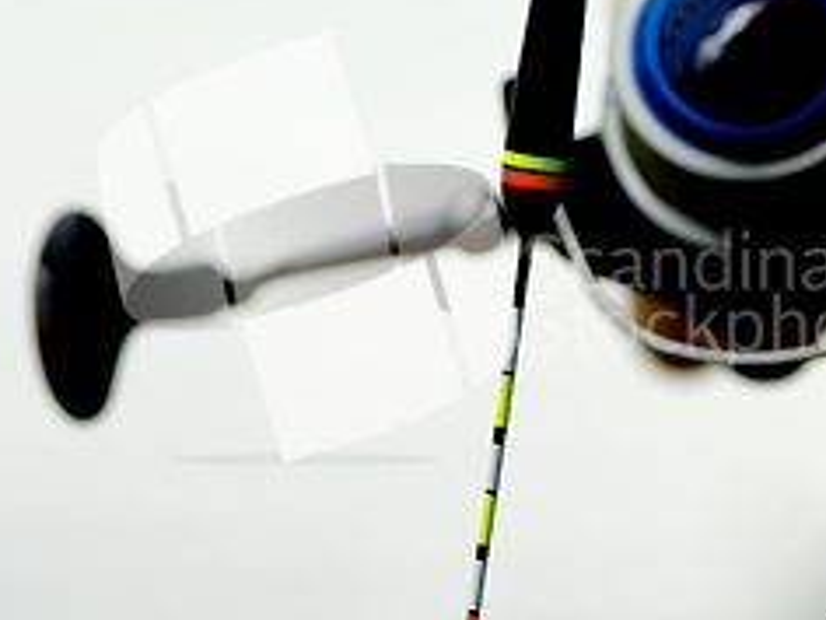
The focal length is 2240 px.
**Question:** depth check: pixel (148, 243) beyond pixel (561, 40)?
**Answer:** Yes

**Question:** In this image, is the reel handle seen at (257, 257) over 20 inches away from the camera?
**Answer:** No

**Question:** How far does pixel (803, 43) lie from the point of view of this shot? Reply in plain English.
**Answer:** Around 12.8 inches.

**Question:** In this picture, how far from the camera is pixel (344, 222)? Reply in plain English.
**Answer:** Approximately 13.1 inches.

